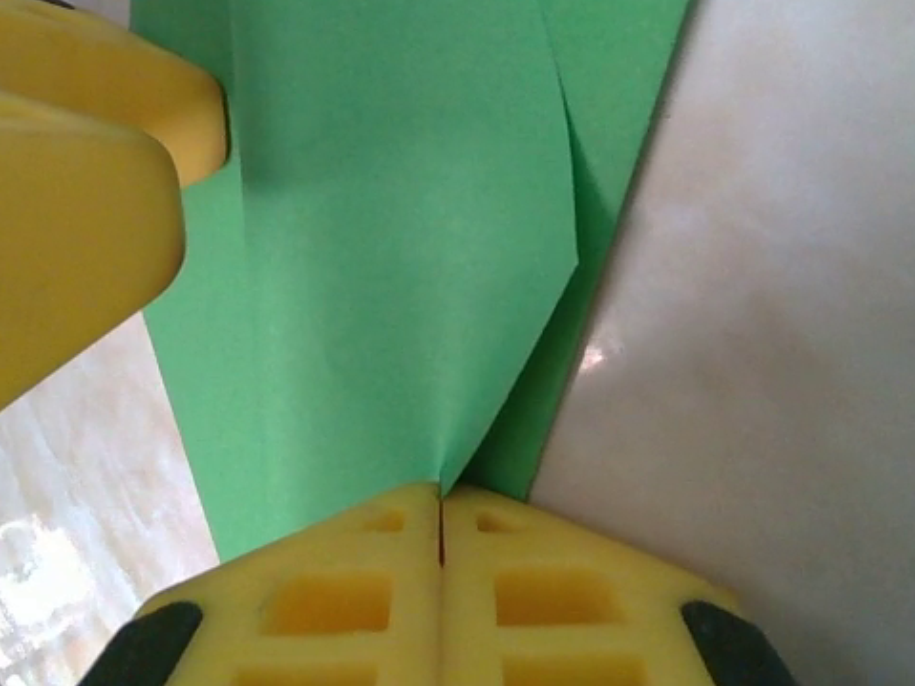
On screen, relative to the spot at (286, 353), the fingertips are lower.
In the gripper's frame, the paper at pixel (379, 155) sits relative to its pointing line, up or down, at 4.3 cm up.
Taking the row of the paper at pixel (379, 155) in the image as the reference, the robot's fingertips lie below it.
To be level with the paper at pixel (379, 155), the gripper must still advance 1.5 cm.
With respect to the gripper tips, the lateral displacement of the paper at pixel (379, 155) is 0.7 cm left.
